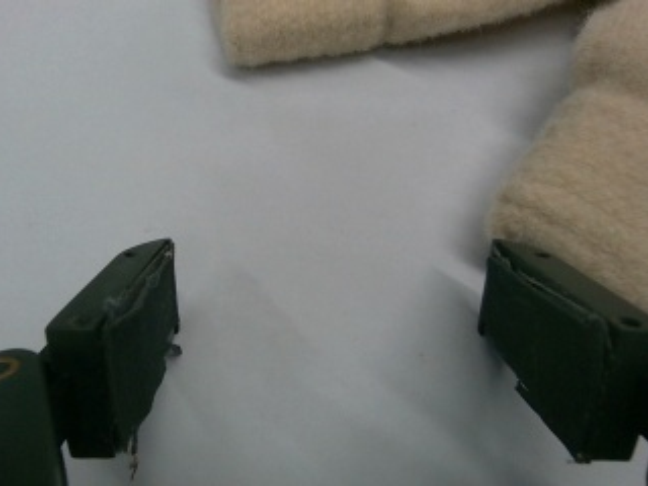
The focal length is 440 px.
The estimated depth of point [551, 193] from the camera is 4.4 inches.
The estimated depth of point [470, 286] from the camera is 4.6 inches.
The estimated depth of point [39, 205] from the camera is 4.7 inches.
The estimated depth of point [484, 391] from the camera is 4.1 inches.
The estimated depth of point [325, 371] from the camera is 4.1 inches.
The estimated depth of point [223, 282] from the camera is 4.4 inches.
